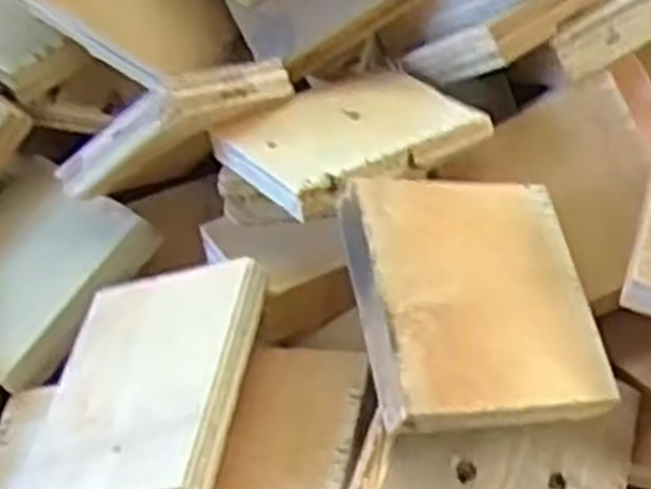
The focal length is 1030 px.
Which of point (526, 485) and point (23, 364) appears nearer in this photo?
point (526, 485)

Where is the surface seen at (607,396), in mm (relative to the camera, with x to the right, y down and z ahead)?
(101, 54, 363)

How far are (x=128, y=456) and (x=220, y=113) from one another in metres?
0.139

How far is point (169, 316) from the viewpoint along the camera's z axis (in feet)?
1.288

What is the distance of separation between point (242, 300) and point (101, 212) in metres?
0.121

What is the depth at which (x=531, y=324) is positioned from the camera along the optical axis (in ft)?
1.195

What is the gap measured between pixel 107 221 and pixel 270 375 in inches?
5.20

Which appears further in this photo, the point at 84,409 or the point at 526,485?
the point at 84,409

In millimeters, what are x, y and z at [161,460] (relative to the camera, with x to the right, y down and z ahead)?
(-54, 72, 357)

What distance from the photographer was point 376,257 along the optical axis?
0.355 m

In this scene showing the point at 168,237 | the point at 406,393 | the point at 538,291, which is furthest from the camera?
the point at 168,237

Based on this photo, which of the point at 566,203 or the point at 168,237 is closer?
the point at 566,203

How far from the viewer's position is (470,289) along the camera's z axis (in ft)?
1.187

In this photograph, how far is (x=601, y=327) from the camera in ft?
1.272

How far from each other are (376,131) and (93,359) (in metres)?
0.142

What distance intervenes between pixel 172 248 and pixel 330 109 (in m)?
0.099

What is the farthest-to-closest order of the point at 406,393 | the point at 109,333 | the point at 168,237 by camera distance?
the point at 168,237 > the point at 109,333 > the point at 406,393

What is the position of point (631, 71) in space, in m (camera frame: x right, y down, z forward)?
(0.136, -0.077, 0.443)

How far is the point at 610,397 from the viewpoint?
1.191 feet

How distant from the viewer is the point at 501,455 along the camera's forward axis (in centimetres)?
35.3

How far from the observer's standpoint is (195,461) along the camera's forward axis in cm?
35.1

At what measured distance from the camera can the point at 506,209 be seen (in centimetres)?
38.5

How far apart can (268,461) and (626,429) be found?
0.424 feet
